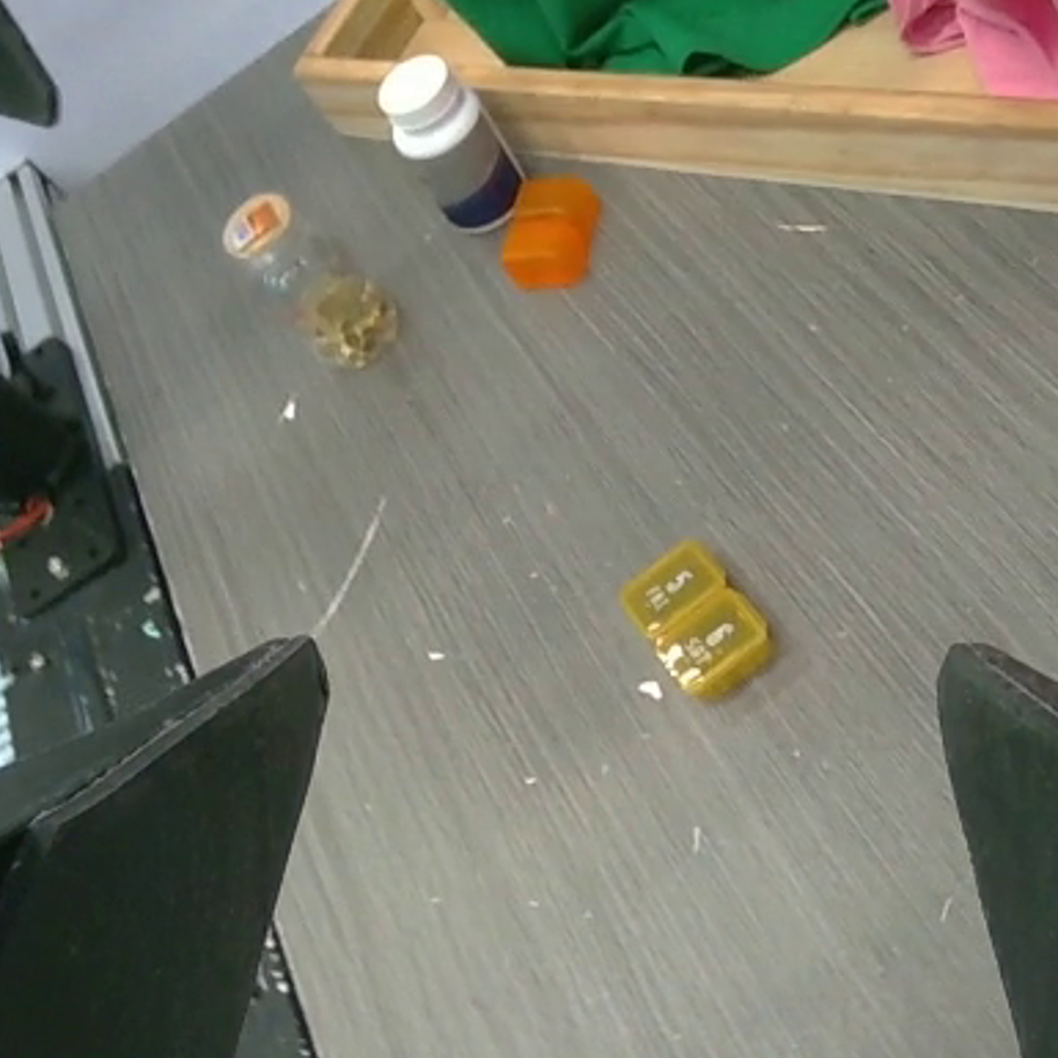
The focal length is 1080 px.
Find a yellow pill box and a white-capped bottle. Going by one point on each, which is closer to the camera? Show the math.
Yellow pill box: pixel (691, 572), depth ~ 43.9 cm
White-capped bottle: pixel (446, 133), depth ~ 54.5 cm
Comparison: 43.9 < 54.5
Closer to the camera: yellow pill box
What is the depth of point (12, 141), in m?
0.80
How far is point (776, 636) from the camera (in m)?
0.44
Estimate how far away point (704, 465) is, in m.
0.49
